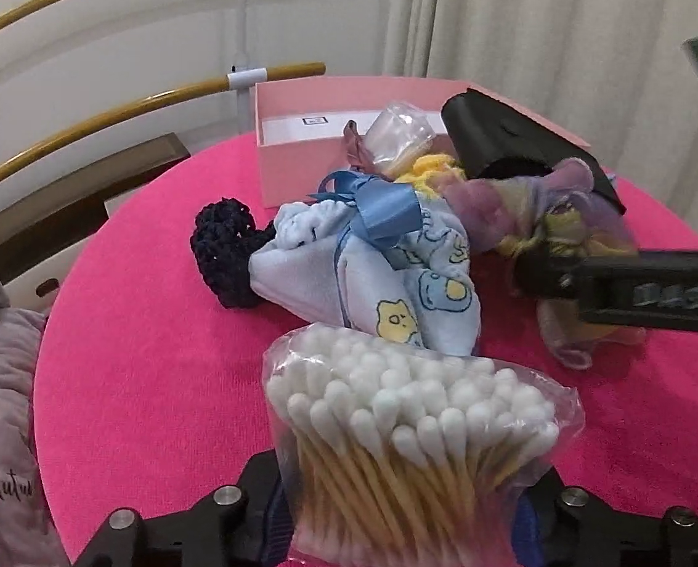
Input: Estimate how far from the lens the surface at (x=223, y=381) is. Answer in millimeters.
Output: About 167 mm.
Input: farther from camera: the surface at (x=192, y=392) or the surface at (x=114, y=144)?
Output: The surface at (x=114, y=144).
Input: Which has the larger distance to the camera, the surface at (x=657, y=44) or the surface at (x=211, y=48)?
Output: The surface at (x=211, y=48).
